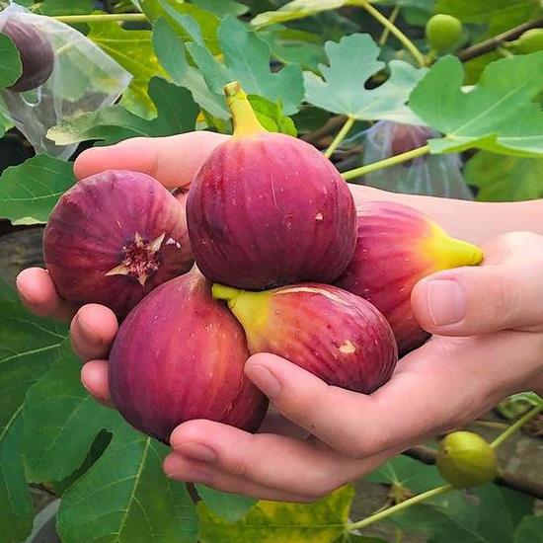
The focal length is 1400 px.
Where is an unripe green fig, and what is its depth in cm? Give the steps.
Position in the image: (466, 460)
Opposite edges: (440, 445), (495, 476)
Size in pixels = √((495 - 440)² + (476 - 445)²) = 63 px
Real size ≈ 2.5 cm
Distance from the camera = focal length × real size / size in pixels = 1400 × 2.5 / 63 = 55.6 cm
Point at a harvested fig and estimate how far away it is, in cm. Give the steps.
Position in the image: (268, 208)
Opposite edges: (226, 86), (323, 281)
Size in pixels = √((323 - 226)² + (281 - 86)²) = 218 px
Real size ≈ 6.0 cm
Distance from the camera = focal length × real size / size in pixels = 1400 × 6.0 / 218 = 38.5 cm
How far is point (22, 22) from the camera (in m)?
0.56
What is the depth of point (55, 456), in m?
0.53
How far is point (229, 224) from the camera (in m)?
0.38
